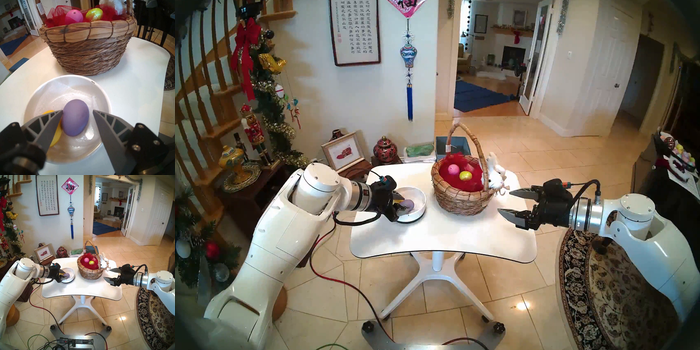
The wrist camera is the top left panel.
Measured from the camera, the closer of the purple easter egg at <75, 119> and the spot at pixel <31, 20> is the purple easter egg at <75, 119>.
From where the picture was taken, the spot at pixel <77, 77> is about 16 centimetres away.
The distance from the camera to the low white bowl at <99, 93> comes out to 15 centimetres.
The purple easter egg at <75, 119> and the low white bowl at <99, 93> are 6 centimetres apart.
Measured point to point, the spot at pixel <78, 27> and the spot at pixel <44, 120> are 14 centimetres apart.
